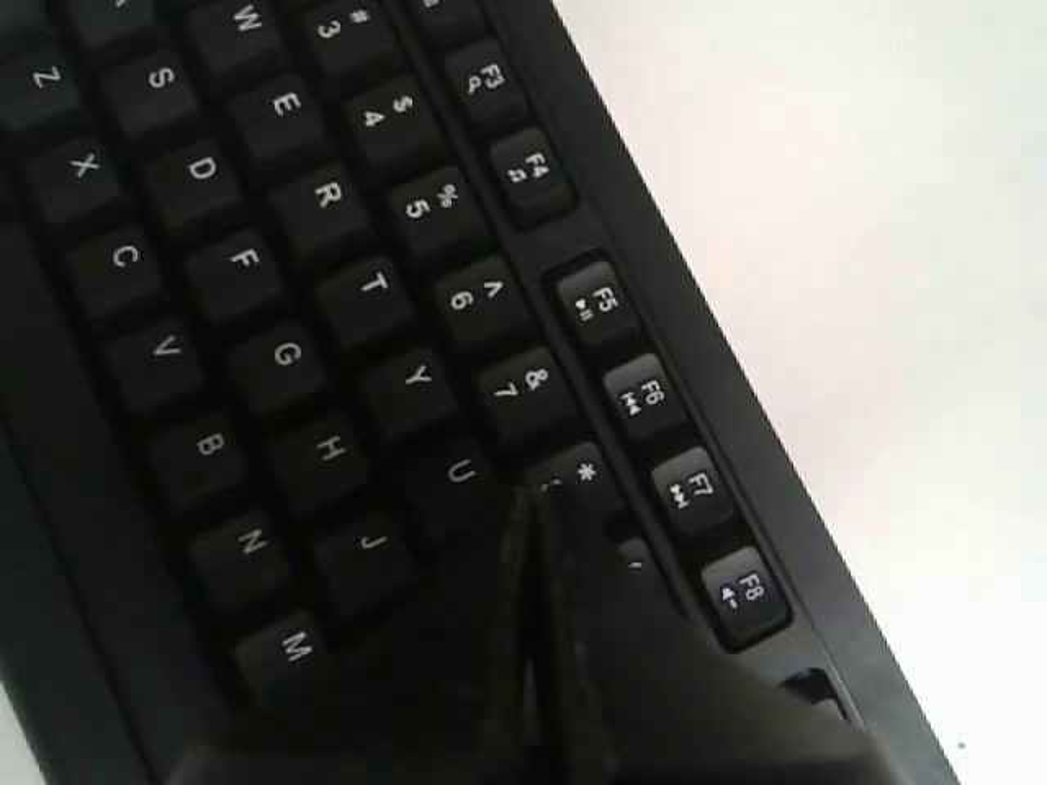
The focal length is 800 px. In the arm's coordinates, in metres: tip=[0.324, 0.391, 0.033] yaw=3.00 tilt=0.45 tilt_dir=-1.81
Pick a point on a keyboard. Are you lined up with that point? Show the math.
Keyboard: at (336, 285)
Where the gripper would land: (522, 563)
Offset right in the picture ~ -0.034 m
Offset up in the picture ~ 0.049 m
Picture right, in the arm's axes = (cos(yaw), sin(yaw)) = (cos(3.00), sin(3.00)) = (-0.990, 0.141)
Picture up, in the arm's axes = (-sin(yaw), cos(yaw)) = (-0.141, -0.990)
Move = offset right * picture right + offset up * picture up = -0.034 * (-0.990, 0.141) + 0.049 * (-0.141, -0.990) = (0.027, -0.053) m
New position = tip + move = (0.324, 0.391) + (0.027, -0.053) = (0.351, 0.338) m
Length of the move = sqrt(0.027**2 + (-0.053)**2) = 0.059 m
Lined up (within 0.02 m)? 0.059 >= 0.02, so no
